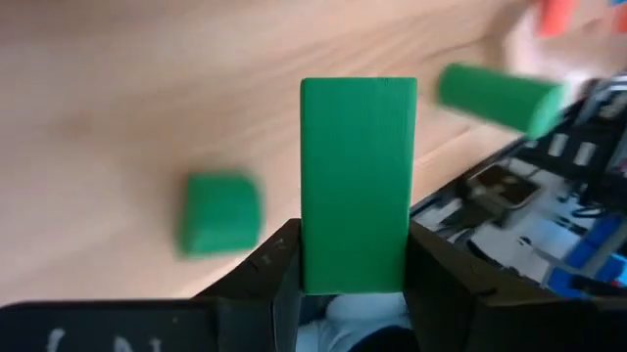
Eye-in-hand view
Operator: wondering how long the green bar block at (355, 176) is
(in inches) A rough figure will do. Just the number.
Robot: 2
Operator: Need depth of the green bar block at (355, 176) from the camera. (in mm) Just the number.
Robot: 85
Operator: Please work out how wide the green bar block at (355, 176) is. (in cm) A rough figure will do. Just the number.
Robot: 3
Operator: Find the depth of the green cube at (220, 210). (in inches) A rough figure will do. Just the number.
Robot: 5
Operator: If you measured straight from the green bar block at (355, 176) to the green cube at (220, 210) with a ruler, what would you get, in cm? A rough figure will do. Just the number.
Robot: 7
